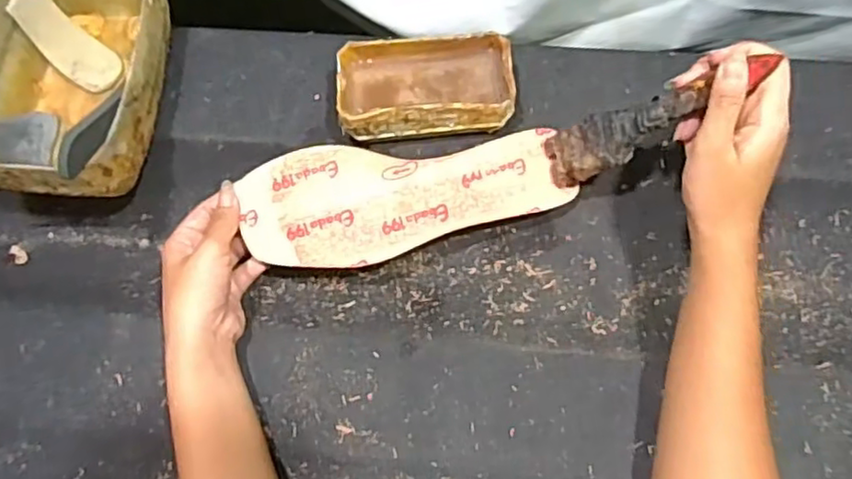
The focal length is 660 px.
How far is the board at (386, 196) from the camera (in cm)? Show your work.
Edges: (239, 214), (580, 187)
Real span ~ 24.3 cm
Apparent span = sqrt((580 - 239)**2 + (214 - 187)**2) = 342 px
Depth = focal length * real span / apparent span = 660 * 24.3 / 342 = 46.9 cm
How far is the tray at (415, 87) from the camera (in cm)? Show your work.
Edges: (336, 92), (515, 81)
Real span ~ 13.5 cm
Apparent span = sqrt((515 - 336)**2 + (92 - 81)**2) = 179 px
Depth = focal length * real span / apparent span = 660 * 13.5 / 179 = 49.8 cm
